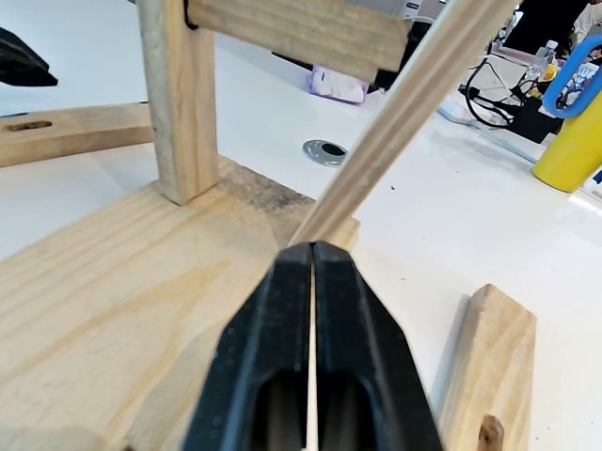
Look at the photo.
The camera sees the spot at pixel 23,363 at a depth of 0.112 metres.
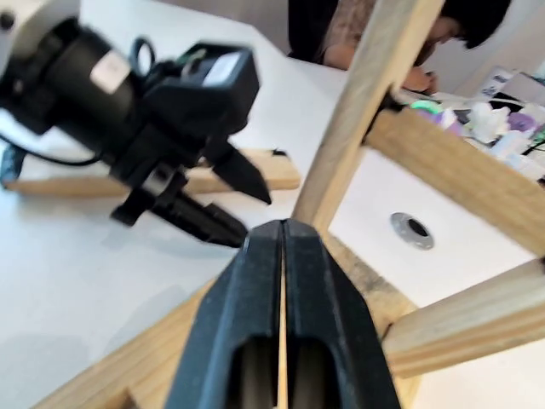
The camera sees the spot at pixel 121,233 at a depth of 0.206 metres.
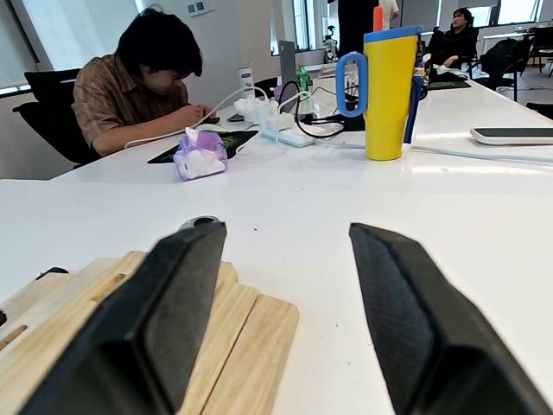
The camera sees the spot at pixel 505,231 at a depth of 0.284 metres.
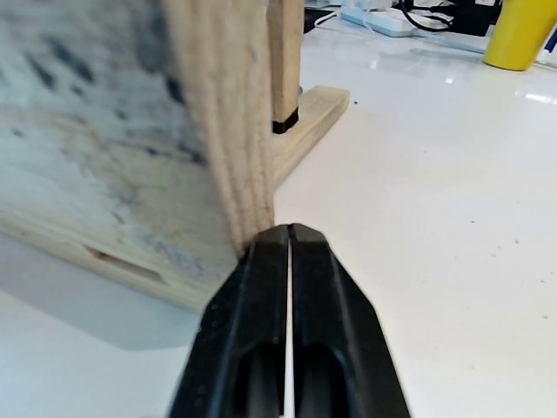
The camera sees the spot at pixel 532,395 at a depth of 0.103 metres.
